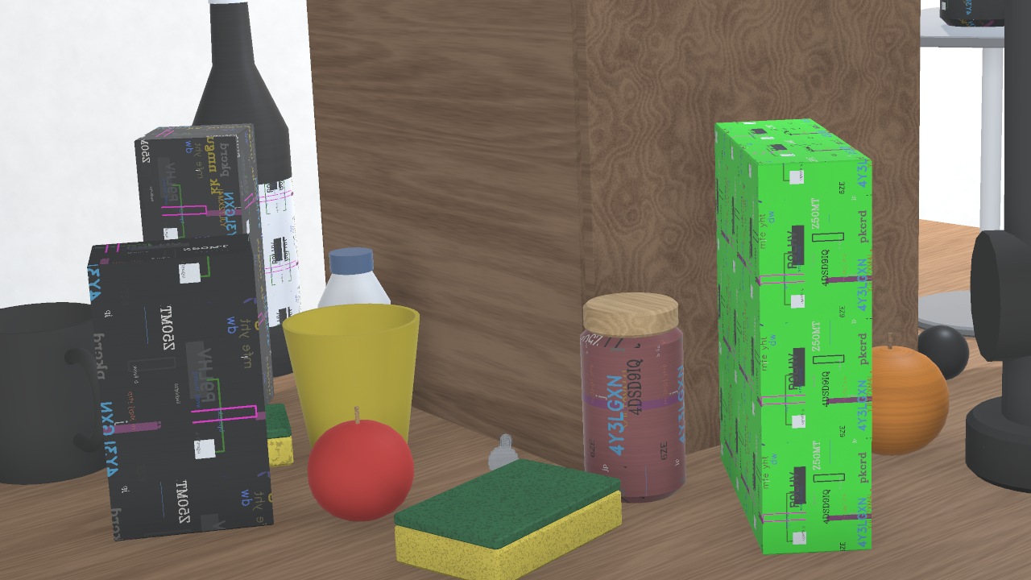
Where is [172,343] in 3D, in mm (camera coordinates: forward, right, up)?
(1006, -195, -30)

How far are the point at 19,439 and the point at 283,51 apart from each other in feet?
9.296

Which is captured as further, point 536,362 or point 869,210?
point 536,362

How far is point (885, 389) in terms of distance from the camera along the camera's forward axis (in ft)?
3.550

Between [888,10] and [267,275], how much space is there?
1.635 ft

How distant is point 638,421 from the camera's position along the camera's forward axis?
1.032m

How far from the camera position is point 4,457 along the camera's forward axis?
3.713ft

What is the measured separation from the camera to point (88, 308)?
1181 mm

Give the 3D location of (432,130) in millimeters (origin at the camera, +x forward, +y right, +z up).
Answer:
(1184, -55, 106)

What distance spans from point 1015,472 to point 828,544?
0.148m

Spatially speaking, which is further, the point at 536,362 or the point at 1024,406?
the point at 536,362

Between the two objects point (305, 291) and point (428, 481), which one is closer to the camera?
point (428, 481)

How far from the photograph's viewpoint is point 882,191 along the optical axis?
47.28 inches

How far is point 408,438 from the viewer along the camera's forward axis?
119.3 cm

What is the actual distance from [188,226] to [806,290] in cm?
47.5

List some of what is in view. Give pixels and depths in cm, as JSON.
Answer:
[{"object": "jar", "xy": [634, 394], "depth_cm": 102.8}]

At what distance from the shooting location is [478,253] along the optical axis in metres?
1.163

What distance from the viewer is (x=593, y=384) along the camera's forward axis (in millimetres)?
1040
